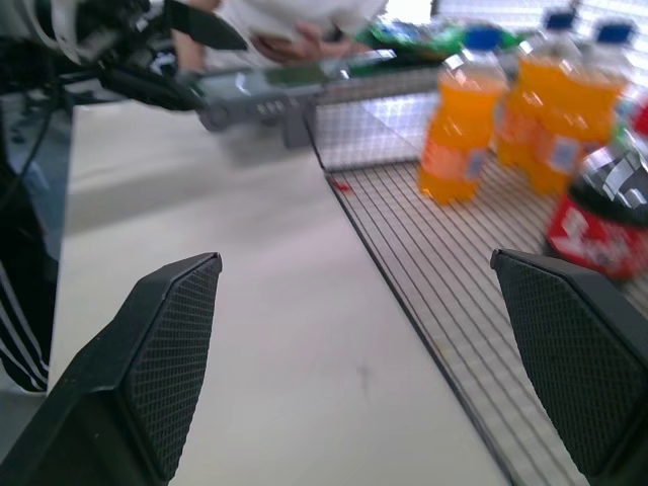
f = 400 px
**Does the camera see the spot at (371, 203) at a greater distance than the spot at (430, 379)?**
yes

**Find the difference in distance from the camera, the spot at (374, 96) versus the spot at (133, 177). Use metres. Roughly is fine.**
by 0.09 m

**Guess how far the spot at (624, 208) is from the lens. Use metres. Roughly is fine.**
That's 0.22 m.

**Can you tell how far the spot at (575, 449) is from the camera (metres)? Roughly is fine.**
Roughly 0.07 m from the viewpoint.

